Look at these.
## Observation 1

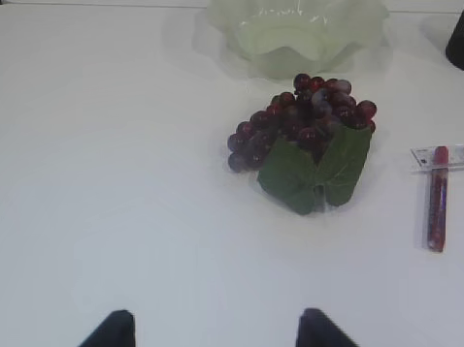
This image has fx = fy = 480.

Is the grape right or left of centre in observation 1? Right
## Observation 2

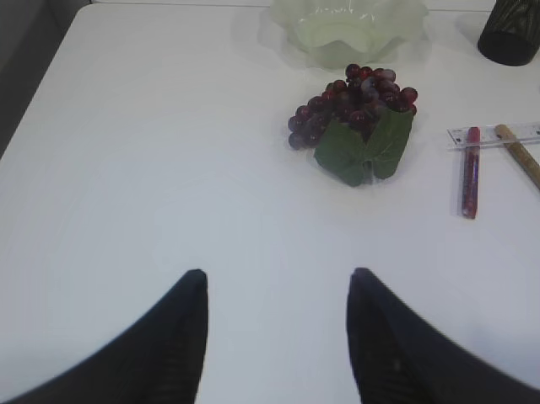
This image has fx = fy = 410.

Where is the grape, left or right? Right
